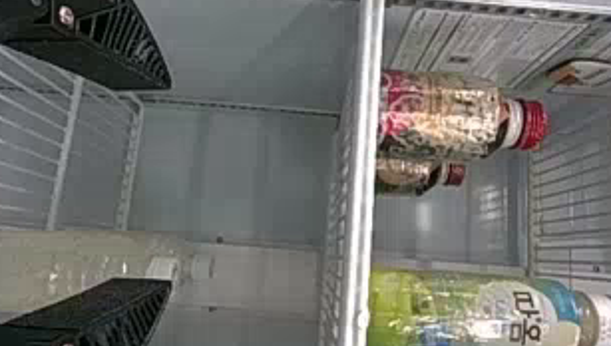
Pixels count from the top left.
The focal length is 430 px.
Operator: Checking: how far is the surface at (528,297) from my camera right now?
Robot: about 273 mm
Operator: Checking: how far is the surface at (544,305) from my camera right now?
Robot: about 270 mm
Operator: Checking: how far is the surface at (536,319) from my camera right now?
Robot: about 266 mm
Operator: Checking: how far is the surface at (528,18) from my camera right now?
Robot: about 336 mm
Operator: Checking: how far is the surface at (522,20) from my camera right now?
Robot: about 339 mm
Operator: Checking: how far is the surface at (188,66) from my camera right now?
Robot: about 494 mm
